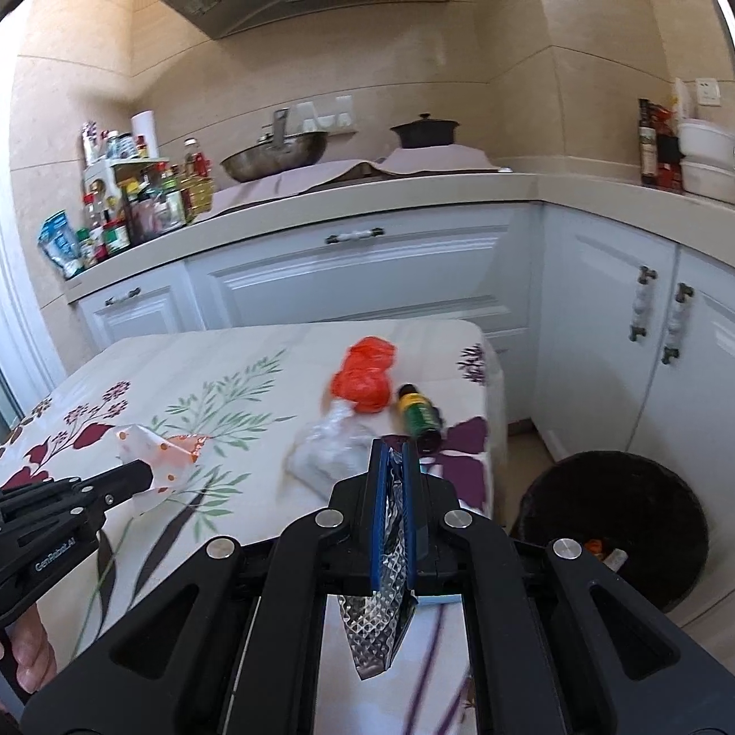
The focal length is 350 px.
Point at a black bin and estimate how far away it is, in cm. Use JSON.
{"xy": [615, 521], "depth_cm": 43.0}
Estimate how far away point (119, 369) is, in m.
0.47
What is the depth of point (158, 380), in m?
0.41
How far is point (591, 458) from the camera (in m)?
0.43
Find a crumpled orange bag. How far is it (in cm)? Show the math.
Position in the image: (366, 376)
Edge pixels: (342, 360), (392, 388)
Span in pixels = √((392 - 342)² + (388 - 360)²) = 57 px
Physical span ≈ 4.9 cm
Distance from the camera = focal length × physical span / span in pixels = 350 × 4.9 / 57 = 30.1 cm
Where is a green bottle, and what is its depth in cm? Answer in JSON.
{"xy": [417, 416], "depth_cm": 25.7}
